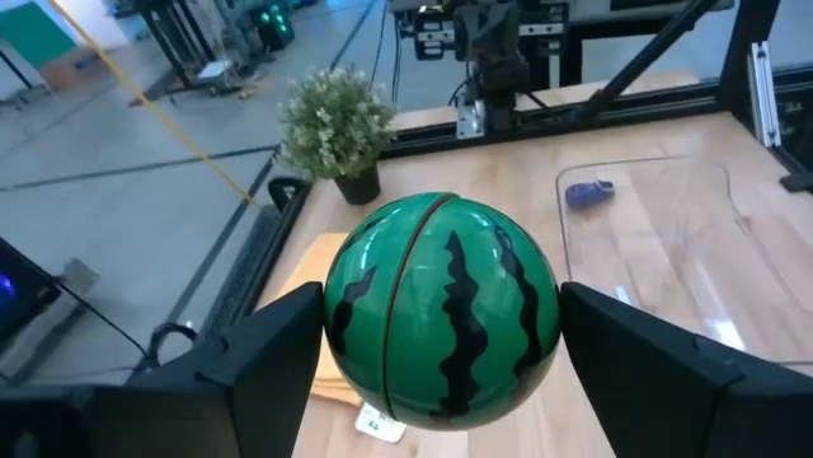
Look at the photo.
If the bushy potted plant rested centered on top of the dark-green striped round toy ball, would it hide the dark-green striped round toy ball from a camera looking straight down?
yes
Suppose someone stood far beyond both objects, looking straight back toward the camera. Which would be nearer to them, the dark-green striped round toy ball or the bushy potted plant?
the bushy potted plant
